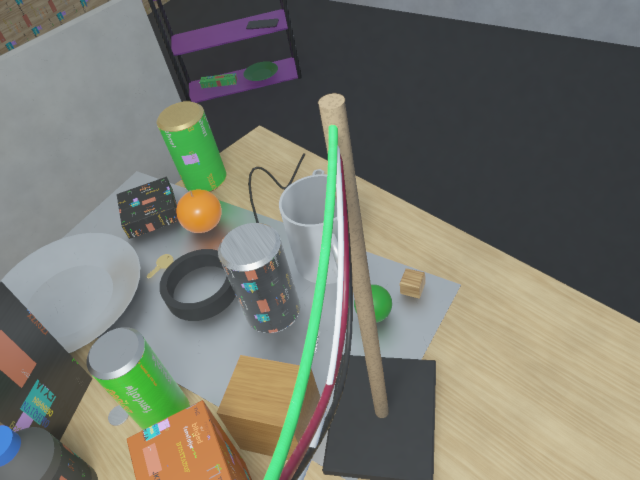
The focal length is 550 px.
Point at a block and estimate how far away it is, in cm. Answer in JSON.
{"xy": [412, 283], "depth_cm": 62.4}
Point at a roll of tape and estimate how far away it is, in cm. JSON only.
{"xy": [182, 270], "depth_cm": 71.0}
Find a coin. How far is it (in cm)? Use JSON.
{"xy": [117, 416], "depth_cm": 59.5}
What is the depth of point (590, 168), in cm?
199.9
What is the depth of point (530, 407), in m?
0.534
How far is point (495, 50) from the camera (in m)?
2.614
